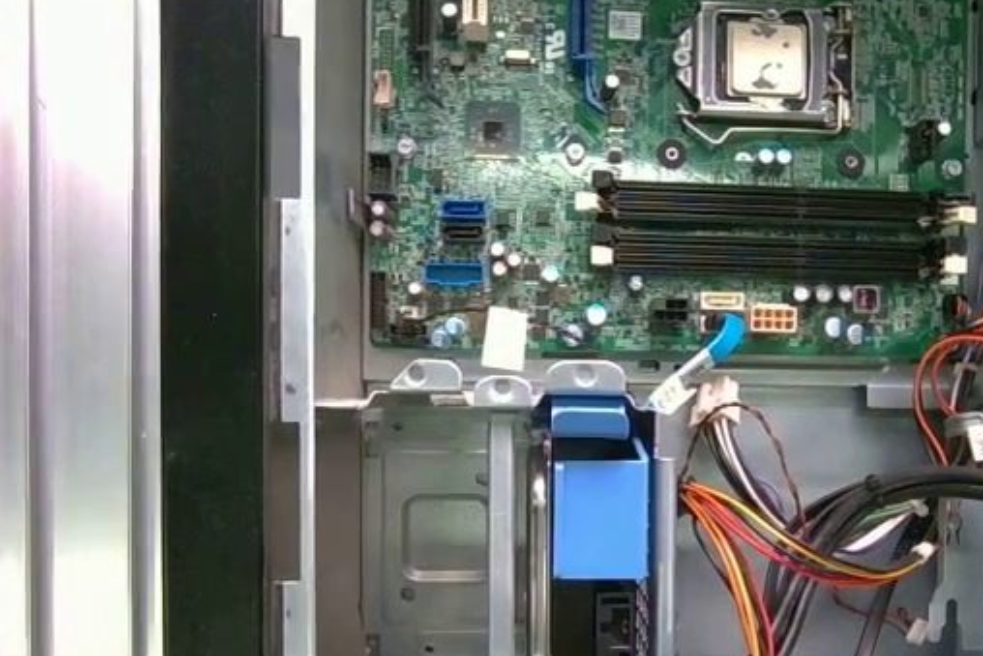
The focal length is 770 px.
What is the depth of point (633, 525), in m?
0.172
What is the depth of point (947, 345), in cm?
30.3
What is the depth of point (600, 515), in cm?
17.1
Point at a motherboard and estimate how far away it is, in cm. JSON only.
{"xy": [639, 140], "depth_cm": 31.2}
